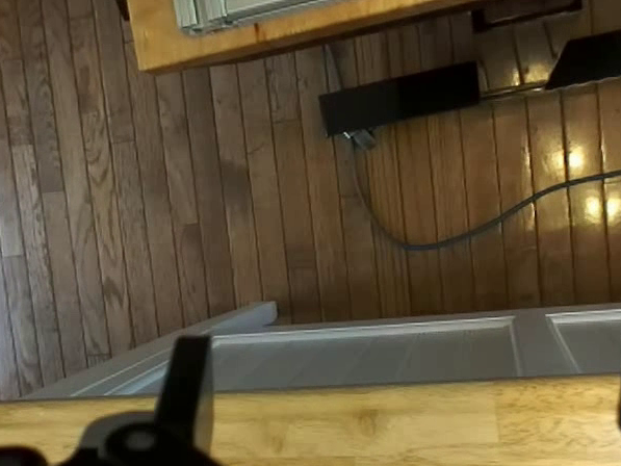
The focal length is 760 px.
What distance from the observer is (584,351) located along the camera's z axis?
682 mm

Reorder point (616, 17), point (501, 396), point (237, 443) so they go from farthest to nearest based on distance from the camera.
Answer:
point (616, 17), point (237, 443), point (501, 396)

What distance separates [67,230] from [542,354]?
115.5 centimetres

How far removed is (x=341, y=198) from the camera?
4.720 feet

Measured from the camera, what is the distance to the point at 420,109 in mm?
1264

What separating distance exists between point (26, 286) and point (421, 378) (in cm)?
119.4

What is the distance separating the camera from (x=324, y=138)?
1.44 m

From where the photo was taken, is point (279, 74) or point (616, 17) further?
point (279, 74)

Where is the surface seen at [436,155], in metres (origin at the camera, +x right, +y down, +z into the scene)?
(0.227, -0.139, 1.405)

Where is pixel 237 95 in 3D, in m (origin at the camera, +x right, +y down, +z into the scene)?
(-0.141, -0.264, 1.476)

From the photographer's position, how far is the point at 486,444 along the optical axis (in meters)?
0.51

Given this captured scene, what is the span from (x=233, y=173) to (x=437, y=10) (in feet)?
3.02

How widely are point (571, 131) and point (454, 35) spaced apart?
0.868ft

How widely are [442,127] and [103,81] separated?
68.3 centimetres

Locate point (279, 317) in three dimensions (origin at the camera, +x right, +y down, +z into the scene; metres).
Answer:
(-0.061, 0.166, 1.476)

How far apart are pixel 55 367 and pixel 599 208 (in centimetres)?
112.6

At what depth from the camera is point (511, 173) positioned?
1385 mm

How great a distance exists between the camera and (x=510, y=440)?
1.657 feet

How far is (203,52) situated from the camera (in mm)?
589

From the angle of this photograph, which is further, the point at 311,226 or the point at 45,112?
the point at 45,112

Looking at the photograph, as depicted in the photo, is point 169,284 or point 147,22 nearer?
point 147,22

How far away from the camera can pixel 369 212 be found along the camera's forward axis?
1.43 meters

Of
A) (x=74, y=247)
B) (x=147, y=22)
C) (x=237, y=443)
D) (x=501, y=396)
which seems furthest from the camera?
(x=74, y=247)
